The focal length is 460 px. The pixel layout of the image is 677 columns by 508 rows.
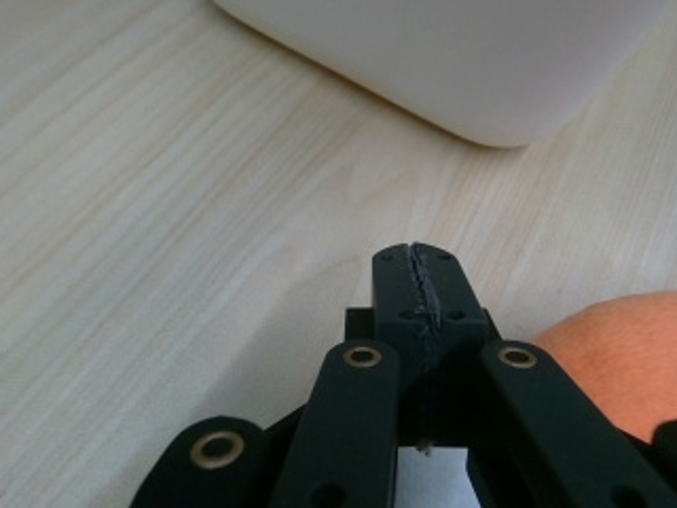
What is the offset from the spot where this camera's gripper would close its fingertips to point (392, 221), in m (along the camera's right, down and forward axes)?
(0.002, -0.019, 0.051)

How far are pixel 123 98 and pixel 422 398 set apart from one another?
6.37 inches

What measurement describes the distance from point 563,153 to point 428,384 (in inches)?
5.57

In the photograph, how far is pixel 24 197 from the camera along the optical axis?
160mm

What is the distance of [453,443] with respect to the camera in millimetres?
81

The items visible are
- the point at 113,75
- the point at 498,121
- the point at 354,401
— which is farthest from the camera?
the point at 113,75

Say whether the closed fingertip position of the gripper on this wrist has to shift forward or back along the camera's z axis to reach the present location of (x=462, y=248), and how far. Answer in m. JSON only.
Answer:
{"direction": "forward", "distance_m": 0.048}

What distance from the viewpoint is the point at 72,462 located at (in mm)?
129

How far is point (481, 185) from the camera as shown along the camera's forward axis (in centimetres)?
17.2

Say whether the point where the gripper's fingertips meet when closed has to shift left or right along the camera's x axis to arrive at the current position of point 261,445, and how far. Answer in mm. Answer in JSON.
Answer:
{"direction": "left", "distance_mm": 27}

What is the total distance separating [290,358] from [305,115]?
94mm

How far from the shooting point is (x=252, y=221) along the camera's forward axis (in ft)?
0.53

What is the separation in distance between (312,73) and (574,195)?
0.12 m

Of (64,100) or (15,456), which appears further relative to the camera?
(64,100)

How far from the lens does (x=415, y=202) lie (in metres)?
0.17

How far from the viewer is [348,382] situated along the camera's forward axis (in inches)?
2.60

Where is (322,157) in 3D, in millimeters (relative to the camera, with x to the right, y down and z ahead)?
(-6, -36, 173)

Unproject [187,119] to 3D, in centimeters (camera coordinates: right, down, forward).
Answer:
(-5.7, -5.1, 17.7)

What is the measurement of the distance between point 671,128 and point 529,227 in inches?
3.59

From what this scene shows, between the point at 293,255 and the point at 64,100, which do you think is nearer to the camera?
the point at 293,255

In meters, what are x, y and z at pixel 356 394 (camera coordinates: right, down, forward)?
(0.003, 0.019, 0.063)

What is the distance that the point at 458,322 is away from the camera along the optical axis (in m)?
0.08

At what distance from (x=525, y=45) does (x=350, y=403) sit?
0.12m

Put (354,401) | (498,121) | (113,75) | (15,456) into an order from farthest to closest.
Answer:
(113,75) > (498,121) > (15,456) > (354,401)

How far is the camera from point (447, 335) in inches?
3.08

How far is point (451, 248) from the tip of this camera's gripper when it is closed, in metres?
0.05

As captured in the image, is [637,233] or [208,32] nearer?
[637,233]
